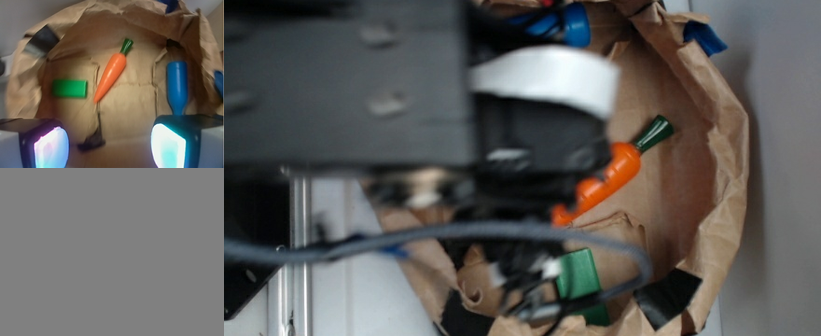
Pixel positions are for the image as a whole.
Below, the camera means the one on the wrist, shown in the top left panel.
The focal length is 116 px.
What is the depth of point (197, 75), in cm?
18.6
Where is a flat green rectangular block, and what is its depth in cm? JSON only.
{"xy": [69, 88], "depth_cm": 20.8}
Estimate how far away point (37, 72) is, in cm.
12.9
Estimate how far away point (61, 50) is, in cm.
21.3
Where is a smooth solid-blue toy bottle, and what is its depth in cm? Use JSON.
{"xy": [176, 86], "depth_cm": 19.0}
